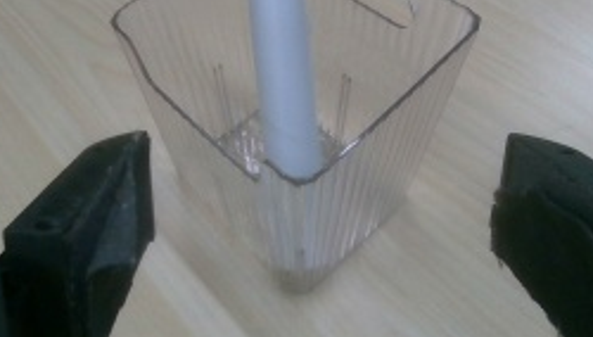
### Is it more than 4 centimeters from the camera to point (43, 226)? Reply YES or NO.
YES.

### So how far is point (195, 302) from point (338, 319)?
Roughly 6.5 centimeters.

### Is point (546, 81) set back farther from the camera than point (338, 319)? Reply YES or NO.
YES.

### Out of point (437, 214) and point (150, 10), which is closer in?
Point (150, 10).

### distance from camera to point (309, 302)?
Roughly 24.1 centimeters.

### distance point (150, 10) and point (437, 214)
Roughly 16.9 centimeters.

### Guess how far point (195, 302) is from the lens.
Roughly 24.1 centimeters.

